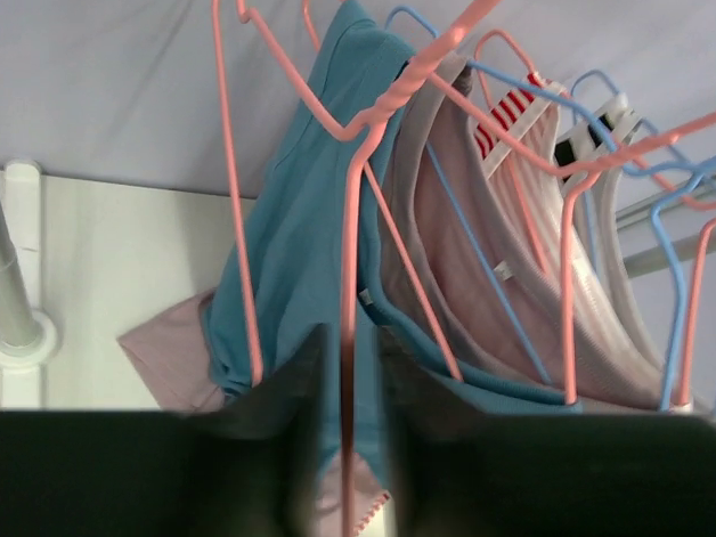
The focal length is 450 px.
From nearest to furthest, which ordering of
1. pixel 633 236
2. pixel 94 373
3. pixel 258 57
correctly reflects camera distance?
1. pixel 258 57
2. pixel 94 373
3. pixel 633 236

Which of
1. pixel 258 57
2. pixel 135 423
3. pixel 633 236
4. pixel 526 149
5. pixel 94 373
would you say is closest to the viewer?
pixel 135 423

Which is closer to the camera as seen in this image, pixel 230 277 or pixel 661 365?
pixel 661 365

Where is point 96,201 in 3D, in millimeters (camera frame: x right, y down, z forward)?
(-299, -77, 507)

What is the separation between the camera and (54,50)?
0.336 m

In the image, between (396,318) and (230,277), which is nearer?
(396,318)

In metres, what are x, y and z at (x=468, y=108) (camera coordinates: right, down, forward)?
(0.071, -0.103, 0.287)

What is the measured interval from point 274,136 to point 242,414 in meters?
0.444

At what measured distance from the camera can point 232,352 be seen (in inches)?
19.66

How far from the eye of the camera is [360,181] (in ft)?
0.973

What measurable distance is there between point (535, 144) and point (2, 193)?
0.513m

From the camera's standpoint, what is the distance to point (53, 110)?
0.397m

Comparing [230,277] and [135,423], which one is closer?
[135,423]

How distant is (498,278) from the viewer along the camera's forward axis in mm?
313

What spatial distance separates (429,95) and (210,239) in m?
0.358

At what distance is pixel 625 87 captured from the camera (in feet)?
1.550

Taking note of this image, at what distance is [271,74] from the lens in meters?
0.390

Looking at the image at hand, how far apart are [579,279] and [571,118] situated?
0.630 ft

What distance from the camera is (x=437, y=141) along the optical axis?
0.319 metres

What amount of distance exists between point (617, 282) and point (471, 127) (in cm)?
20.5

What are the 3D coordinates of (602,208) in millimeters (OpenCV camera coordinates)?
(224, -55, 403)

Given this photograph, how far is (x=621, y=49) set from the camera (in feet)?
1.359

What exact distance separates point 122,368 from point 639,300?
2.833 feet
